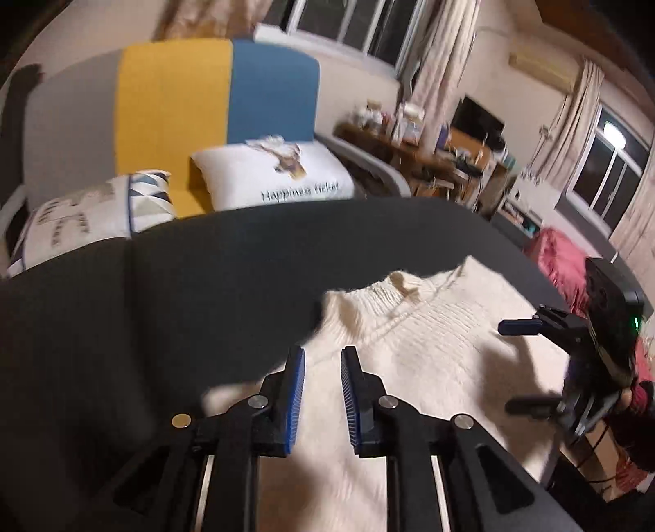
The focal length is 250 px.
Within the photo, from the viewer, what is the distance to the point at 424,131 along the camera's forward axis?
1.331 m

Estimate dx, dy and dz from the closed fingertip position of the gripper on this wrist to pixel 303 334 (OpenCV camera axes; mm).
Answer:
(-15, 7, 84)

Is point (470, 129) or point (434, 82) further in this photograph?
point (470, 129)

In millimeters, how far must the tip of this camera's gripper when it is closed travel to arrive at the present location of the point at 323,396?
57

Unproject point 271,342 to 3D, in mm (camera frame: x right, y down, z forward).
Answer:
(-41, 47, 203)

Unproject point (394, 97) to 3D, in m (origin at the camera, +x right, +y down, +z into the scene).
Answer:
(0.503, -1.289, 1.321)

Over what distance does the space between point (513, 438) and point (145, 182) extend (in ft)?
2.755

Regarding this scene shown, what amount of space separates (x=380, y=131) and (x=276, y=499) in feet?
4.768

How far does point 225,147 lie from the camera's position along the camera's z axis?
64.4 centimetres

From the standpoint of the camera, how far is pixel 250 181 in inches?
24.80

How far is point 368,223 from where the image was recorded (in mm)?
372

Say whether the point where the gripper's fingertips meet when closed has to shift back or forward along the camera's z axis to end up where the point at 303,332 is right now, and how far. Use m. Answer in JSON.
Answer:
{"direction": "forward", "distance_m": 0.085}

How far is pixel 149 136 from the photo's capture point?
21.10 inches

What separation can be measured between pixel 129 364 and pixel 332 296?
0.640ft

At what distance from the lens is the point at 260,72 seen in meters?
0.632

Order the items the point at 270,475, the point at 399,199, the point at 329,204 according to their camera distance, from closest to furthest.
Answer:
the point at 270,475 → the point at 329,204 → the point at 399,199

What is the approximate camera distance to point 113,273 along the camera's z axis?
0.206 m

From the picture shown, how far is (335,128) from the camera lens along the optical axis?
126.0 centimetres

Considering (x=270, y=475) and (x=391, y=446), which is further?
(x=270, y=475)

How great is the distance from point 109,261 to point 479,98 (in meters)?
2.867

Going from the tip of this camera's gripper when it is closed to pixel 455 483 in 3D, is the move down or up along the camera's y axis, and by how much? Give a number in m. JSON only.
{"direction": "down", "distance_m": 0.021}

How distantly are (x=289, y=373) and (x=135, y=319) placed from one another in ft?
0.576

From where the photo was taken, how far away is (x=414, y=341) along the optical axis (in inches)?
8.54

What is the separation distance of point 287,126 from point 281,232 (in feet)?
2.493

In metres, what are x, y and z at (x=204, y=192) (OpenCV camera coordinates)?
(-0.370, -0.295, 0.702)

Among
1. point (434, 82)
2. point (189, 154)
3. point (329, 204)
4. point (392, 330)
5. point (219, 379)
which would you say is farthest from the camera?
point (434, 82)

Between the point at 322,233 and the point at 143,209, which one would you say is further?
the point at 143,209
